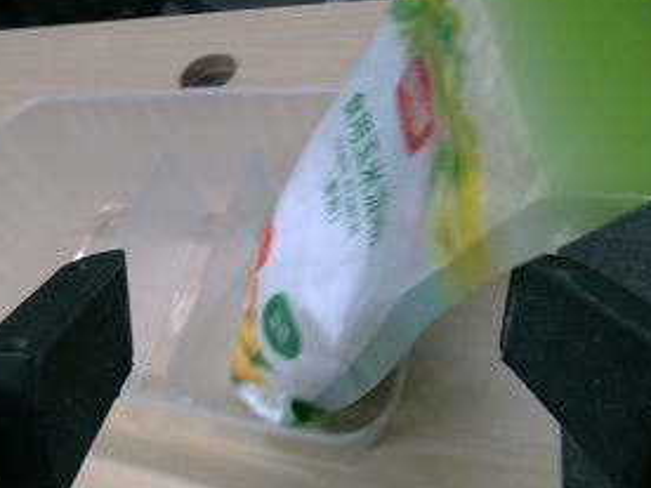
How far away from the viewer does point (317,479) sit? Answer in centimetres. 23.2
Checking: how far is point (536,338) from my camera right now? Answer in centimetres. 9.2
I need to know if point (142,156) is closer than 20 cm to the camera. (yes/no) no
